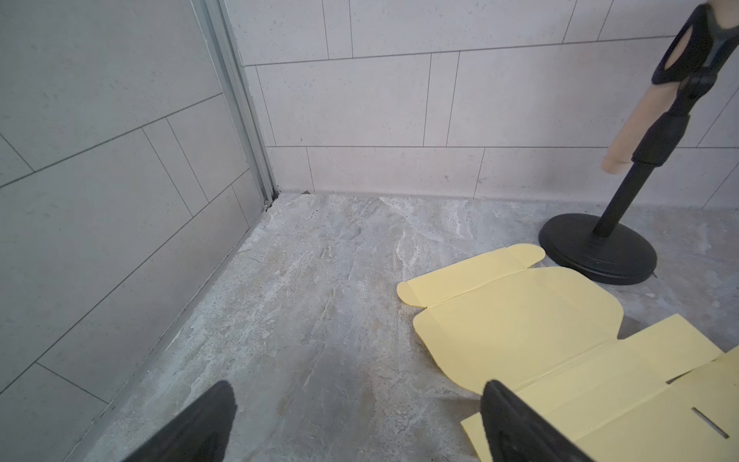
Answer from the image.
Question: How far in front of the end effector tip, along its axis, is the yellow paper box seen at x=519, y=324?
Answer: 14.1 centimetres.

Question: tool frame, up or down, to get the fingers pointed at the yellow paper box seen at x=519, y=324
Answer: Down.

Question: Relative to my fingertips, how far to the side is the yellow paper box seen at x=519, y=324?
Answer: Right: 17.1 centimetres.

